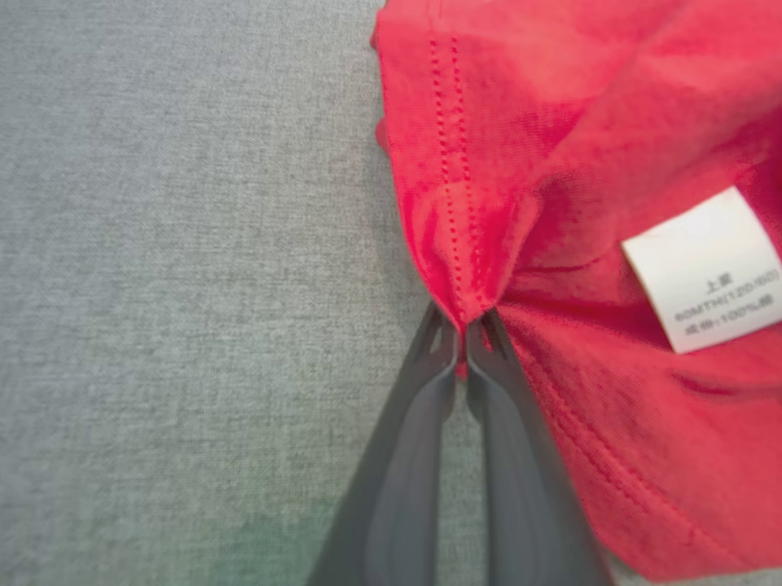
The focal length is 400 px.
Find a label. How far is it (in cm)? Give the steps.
Pixel: (704, 257)
Endpoints: (681, 214), (742, 334)
Size in pixels = sqrt((742 - 681)^2 + (334 - 214)^2) = 135 px
Physical size ≈ 3.1 cm
Distance = focal length * physical size / size in pixels = 400 * 3.1 / 135 = 9.2 cm
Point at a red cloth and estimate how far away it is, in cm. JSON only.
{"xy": [732, 70], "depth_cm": 7.6}
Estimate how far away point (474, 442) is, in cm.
9.8
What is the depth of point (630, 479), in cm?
9.3
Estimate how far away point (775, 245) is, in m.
0.086
